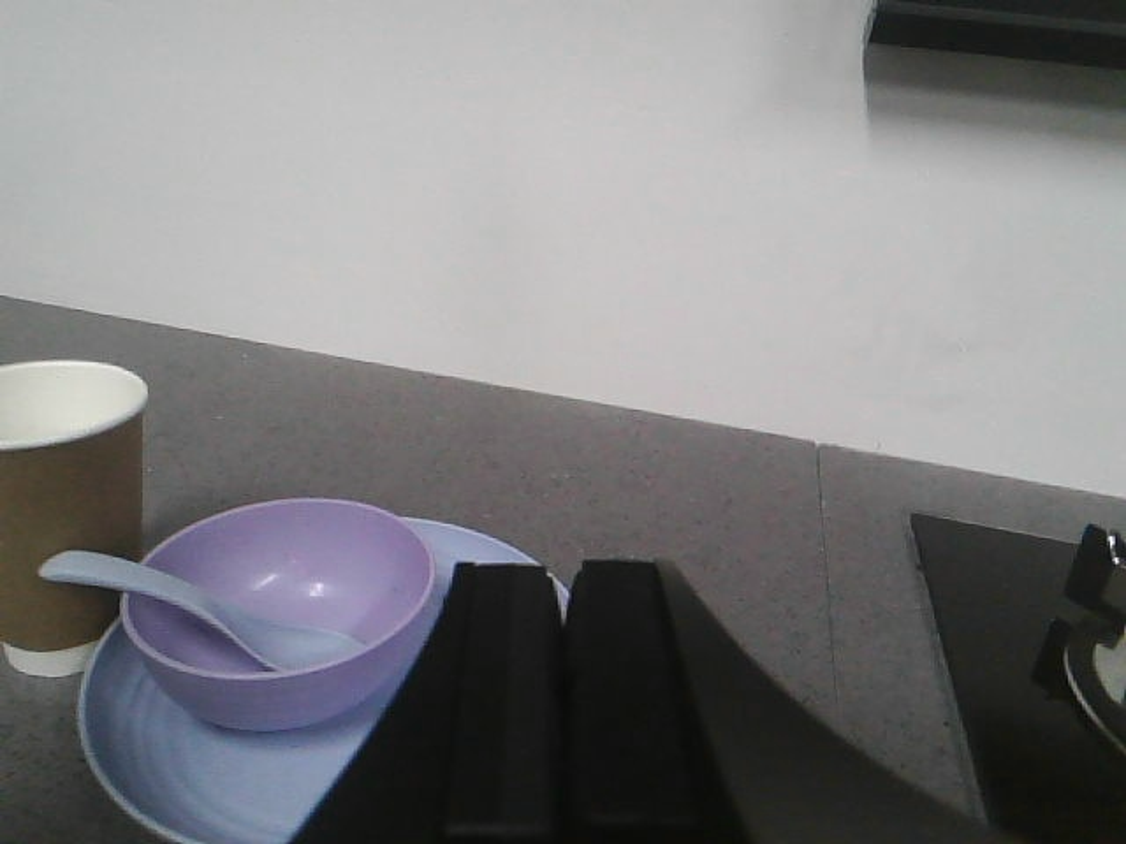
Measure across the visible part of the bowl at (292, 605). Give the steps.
True span ≈ 13.1 cm
Edges: (153, 675), (420, 541)
Span in pixels = √((420 - 153)² + (675 - 541)²) = 299 px
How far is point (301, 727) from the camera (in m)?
0.362
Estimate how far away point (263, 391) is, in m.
0.723
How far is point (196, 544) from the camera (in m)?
0.429
